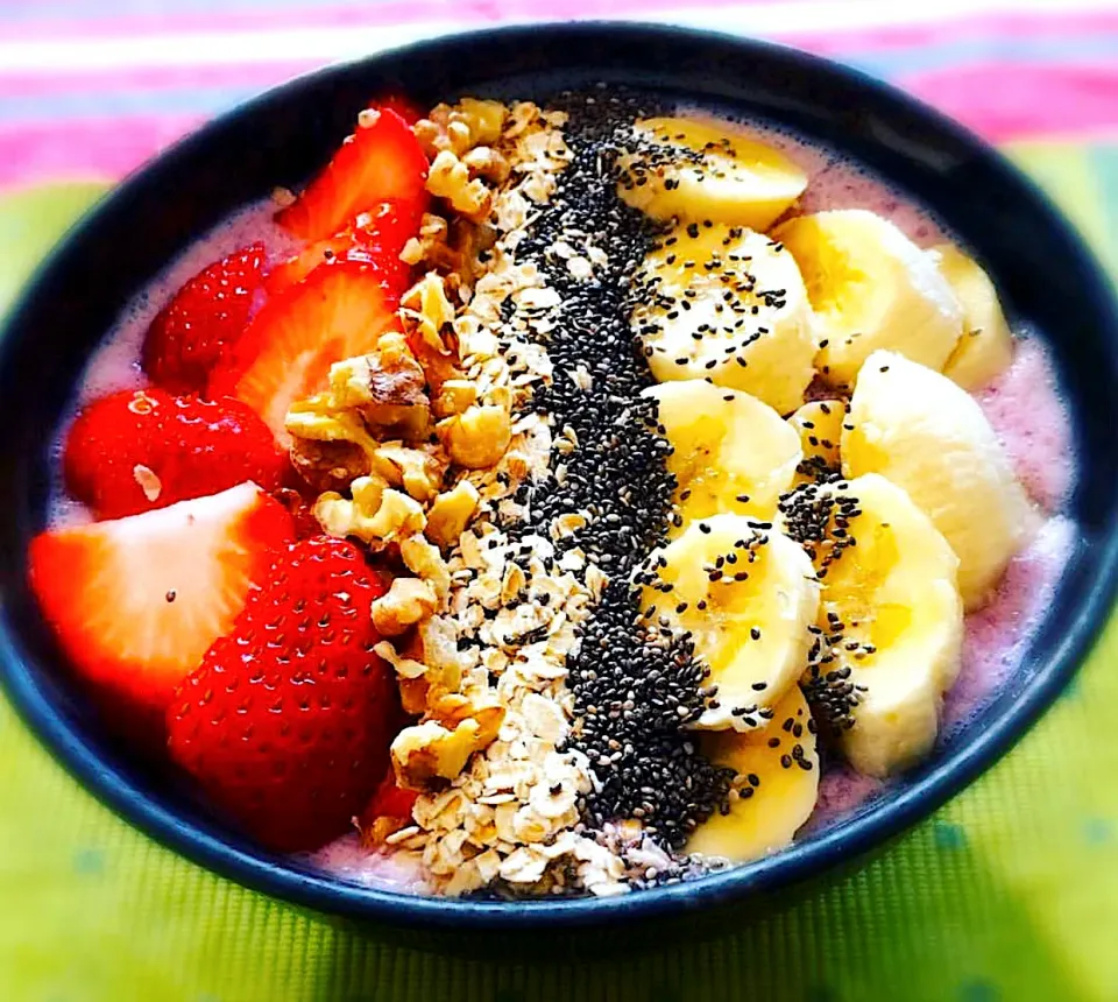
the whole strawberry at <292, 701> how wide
~1.0 inches
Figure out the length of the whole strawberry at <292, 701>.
~1.5 inches
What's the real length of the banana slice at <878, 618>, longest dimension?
~1.5 inches
